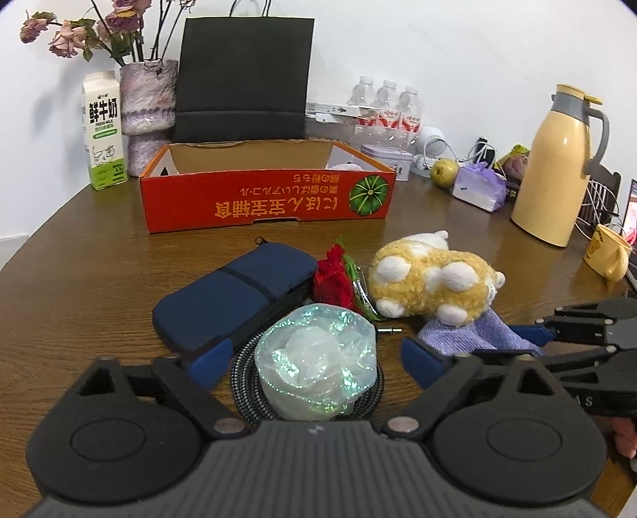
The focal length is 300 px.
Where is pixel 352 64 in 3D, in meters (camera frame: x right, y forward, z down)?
(0.085, 0.589, -0.480)

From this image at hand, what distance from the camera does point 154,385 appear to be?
80mm

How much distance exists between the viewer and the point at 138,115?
17.24 inches

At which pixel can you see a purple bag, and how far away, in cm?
[478,186], 53.6 cm

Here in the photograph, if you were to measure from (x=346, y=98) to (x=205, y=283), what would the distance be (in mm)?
616

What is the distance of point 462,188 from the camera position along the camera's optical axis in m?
0.561

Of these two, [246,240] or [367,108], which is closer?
[246,240]

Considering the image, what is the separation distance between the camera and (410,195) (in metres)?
0.547

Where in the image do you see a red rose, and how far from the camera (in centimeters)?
[332,279], 20.7 centimeters

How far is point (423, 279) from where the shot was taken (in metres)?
0.200

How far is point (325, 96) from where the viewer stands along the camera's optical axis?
2.053ft

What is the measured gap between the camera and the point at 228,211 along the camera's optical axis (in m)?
0.341

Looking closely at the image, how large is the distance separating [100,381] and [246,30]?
596 millimetres

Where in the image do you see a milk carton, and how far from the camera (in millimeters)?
(103, 132), 409 millimeters

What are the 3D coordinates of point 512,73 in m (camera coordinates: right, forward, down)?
(0.622, 0.643, -0.611)

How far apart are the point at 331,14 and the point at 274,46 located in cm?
21.2

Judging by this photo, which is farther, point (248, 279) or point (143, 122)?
point (143, 122)

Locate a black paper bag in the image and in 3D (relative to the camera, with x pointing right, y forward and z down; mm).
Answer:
[243, 80], at (-141, 474, -351)

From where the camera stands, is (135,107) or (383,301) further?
(135,107)

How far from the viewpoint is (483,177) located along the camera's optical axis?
1.722ft

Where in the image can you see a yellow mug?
[608,251]

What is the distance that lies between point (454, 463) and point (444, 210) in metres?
0.522

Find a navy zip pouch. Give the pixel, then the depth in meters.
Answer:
(234, 303), 0.198 meters
